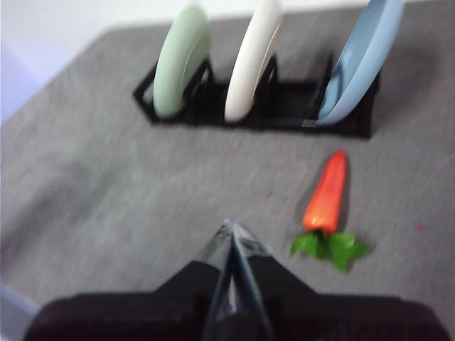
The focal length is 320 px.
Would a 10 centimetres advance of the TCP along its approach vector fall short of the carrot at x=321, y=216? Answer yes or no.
yes

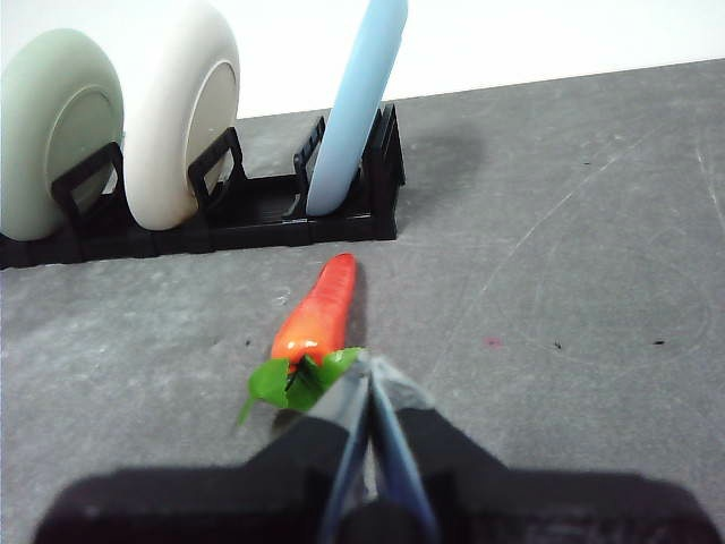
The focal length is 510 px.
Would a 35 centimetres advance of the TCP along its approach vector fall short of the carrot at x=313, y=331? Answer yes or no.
no

